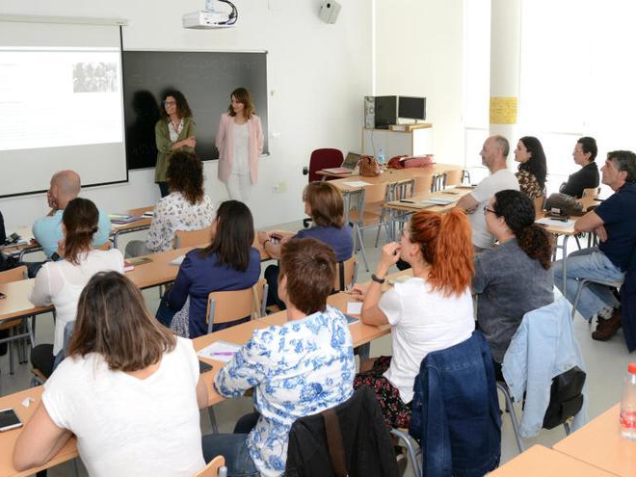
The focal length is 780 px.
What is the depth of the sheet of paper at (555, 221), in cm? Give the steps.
Opposite edges: (535, 220), (574, 223)
Actual size: about 30.9 cm
Size in pixels = sqrt((574 - 535)^2 + (223 - 220)^2) = 39 px
Depth = focal length * actual size / size in pixels = 780 * 30.9 / 39 = 618.0 cm
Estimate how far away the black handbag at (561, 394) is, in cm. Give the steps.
Opposite edges: (573, 367), (560, 424)
Actual size: about 25.8 cm
Size in pixels = sqrt((573 - 560)^2 + (424 - 367)^2) = 58 px
Depth = focal length * actual size / size in pixels = 780 * 25.8 / 58 = 347.0 cm
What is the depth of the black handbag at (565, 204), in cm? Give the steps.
Opposite edges: (544, 201), (583, 208)
Actual size: about 32.7 cm
Size in pixels = sqrt((583 - 544)^2 + (208 - 201)^2) = 40 px
Depth = focal length * actual size / size in pixels = 780 * 32.7 / 40 = 637.7 cm
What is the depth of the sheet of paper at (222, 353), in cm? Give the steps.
Opposite edges: (199, 350), (234, 357)
Actual size: about 15.5 cm
Size in pixels = sqrt((234 - 199)^2 + (357 - 350)^2) = 36 px
Depth = focal length * actual size / size in pixels = 780 * 15.5 / 36 = 335.8 cm
